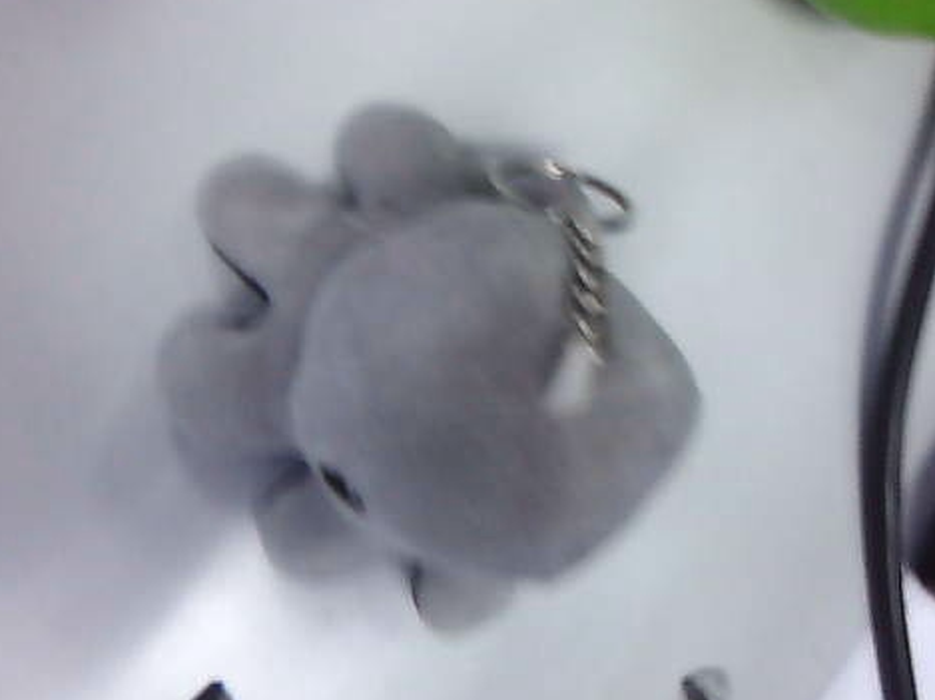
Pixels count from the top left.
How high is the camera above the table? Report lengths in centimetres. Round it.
16
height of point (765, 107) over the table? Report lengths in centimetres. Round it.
0
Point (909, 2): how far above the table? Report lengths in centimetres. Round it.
3
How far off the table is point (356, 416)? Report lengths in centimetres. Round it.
5
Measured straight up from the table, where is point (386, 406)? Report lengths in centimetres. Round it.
5
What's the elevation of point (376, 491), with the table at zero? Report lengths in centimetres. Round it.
5
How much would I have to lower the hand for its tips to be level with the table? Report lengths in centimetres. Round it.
7
